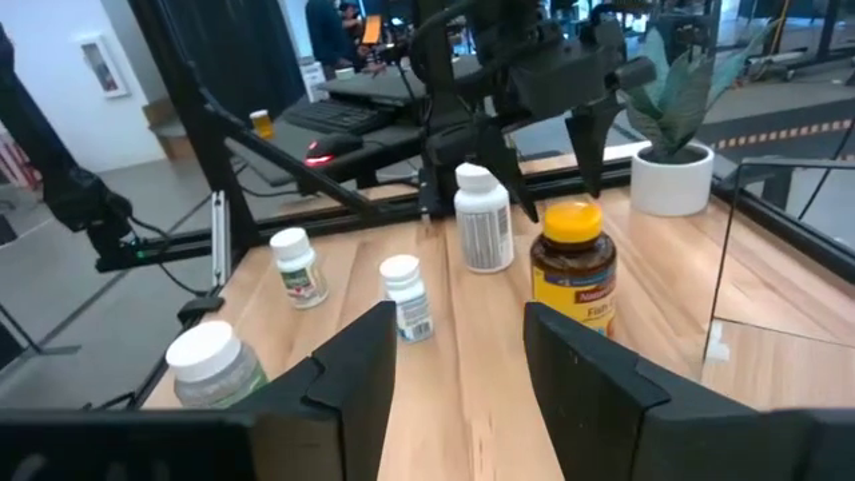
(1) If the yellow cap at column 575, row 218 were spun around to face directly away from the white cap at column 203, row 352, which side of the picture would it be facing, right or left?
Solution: right
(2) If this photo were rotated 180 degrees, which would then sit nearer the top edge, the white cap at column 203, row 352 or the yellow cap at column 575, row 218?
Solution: the white cap
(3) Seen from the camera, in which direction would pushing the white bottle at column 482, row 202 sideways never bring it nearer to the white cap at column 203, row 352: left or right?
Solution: right
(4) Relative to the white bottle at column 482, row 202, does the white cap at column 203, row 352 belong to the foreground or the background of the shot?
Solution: the foreground
